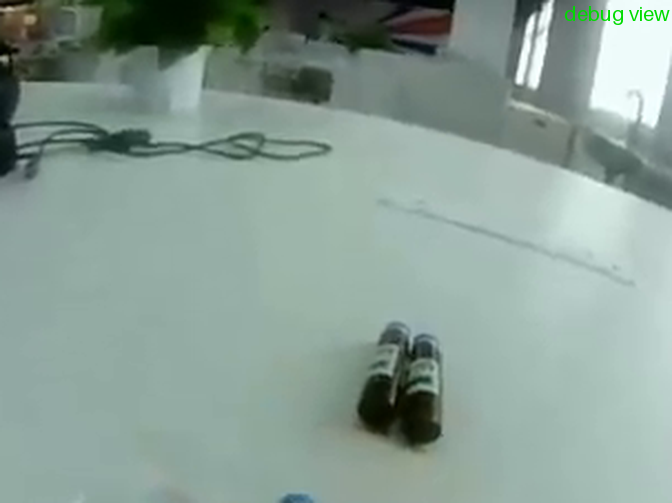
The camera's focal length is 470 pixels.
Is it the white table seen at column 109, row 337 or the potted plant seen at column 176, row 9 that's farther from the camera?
potted plant
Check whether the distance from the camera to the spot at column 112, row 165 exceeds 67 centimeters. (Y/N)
N
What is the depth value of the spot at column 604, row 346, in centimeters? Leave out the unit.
29.9
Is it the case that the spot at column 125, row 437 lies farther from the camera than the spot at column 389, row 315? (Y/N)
N
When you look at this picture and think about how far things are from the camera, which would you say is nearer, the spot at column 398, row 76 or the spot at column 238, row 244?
spot at column 238, row 244
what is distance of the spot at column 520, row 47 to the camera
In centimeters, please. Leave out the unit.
475.0
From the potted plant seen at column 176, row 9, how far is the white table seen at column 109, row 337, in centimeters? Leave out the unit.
66.4
